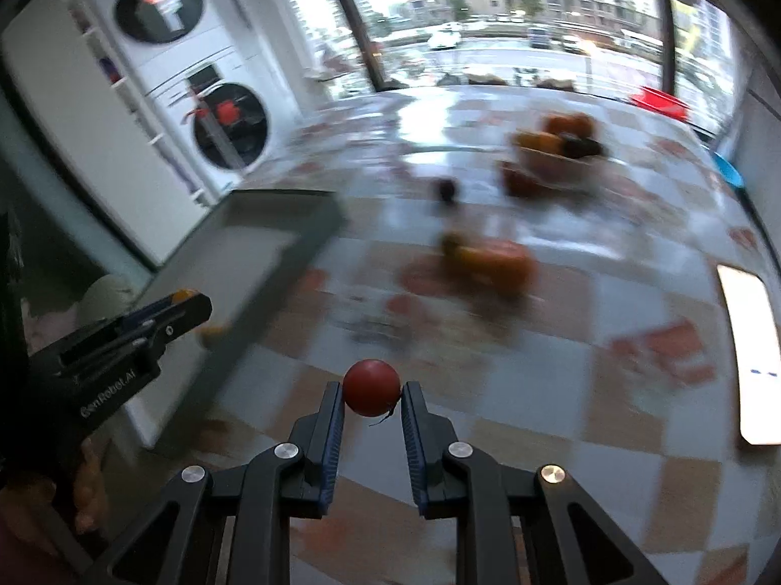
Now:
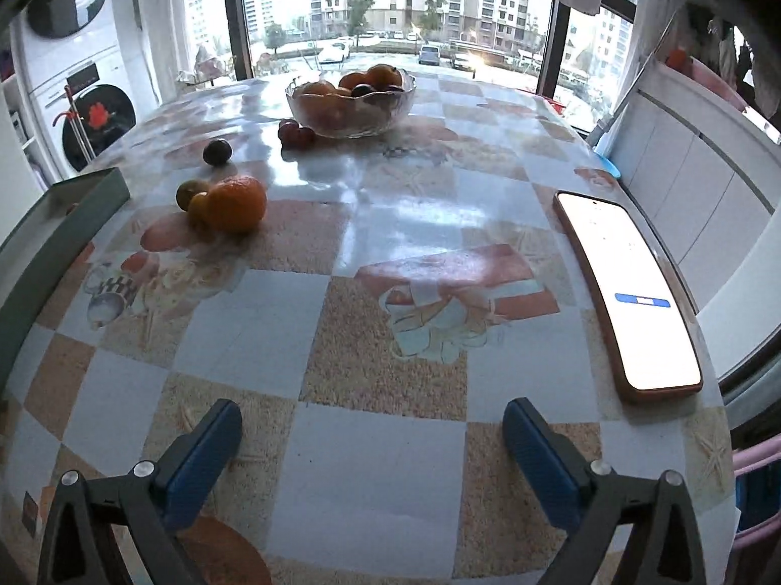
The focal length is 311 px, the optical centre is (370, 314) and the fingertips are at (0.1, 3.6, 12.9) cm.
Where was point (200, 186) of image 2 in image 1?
[464, 239]
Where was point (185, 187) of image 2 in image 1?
[447, 238]
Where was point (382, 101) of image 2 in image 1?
[590, 157]
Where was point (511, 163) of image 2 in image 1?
[687, 228]
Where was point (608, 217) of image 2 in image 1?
[750, 291]
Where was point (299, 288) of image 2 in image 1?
[571, 354]
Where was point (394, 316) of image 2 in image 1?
[632, 381]
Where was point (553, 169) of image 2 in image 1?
[714, 232]
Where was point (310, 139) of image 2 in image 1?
[531, 188]
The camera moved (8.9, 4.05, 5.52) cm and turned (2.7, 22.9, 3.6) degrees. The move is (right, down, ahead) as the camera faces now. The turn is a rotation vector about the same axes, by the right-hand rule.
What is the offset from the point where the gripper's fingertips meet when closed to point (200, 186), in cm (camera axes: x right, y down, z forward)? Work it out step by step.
In image 1: (464, 239)
Lens distortion: too large to triangulate
Estimated depth ≈ 17.6 cm
Right of the camera ≈ -11.6 cm
Down from the camera ≈ -8.7 cm
Offset = (right, down, depth) - fingertips = (-11.6, -8.7, 17.6) - (0.1, 3.6, 12.9) = (-11.7, -12.3, 4.7) cm
Between the fingers? no
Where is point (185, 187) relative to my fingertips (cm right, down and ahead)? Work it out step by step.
In image 1: (447, 238)
Lens distortion: too large to triangulate
Estimated depth ≈ 17.3 cm
Right of the camera ≈ -12.7 cm
Down from the camera ≈ -8.7 cm
Offset = (right, down, depth) - fingertips = (-12.7, -8.7, 17.3) - (0.1, 3.6, 12.9) = (-12.8, -12.3, 4.4) cm
Between the fingers? no
